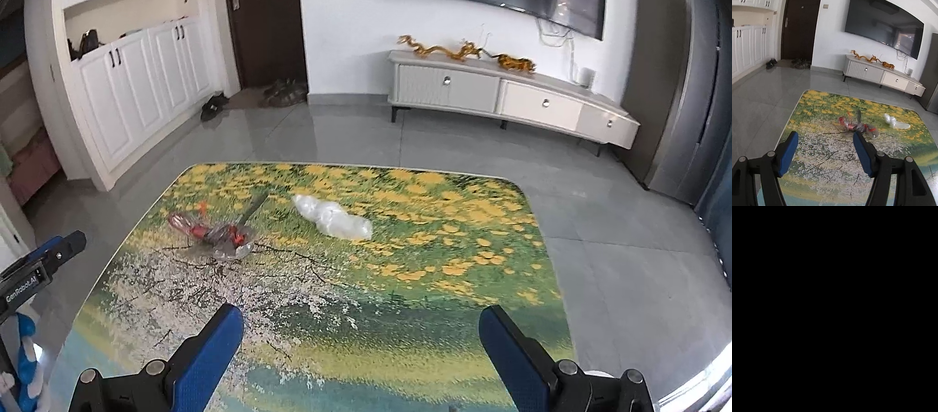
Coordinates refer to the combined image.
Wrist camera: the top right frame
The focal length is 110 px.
Which one's nearer, the dark door at 798,25 or the wall-mounted television at 884,23?
[1] the wall-mounted television
[2] the dark door
[1]
Is the low table at 827,170 set back farther from the camera than pixel 737,70?
[1] No
[2] Yes
[1]
Distance of pixel 810,37 from camera < 4 m?
[1] No
[2] Yes
[2]
I want the one farther from the camera, pixel 824,154 or pixel 789,103.
[1] pixel 824,154
[2] pixel 789,103
[2]
I want to know how far pixel 767,47 is from the camera.
[1] 1.76 m
[2] 3.49 m
[1]
Give an estimate of the distance between the dark door at 798,25 and the wall-mounted television at 884,23.
[1] 1.00 m
[2] 1.82 m
[3] 6.08 m
[4] 3.33 m
[2]
If I'm looking through this camera, how far away is pixel 875,62?
[1] 10.93 m
[2] 3.16 m
[3] 1.70 m
[4] 5.88 m
[3]
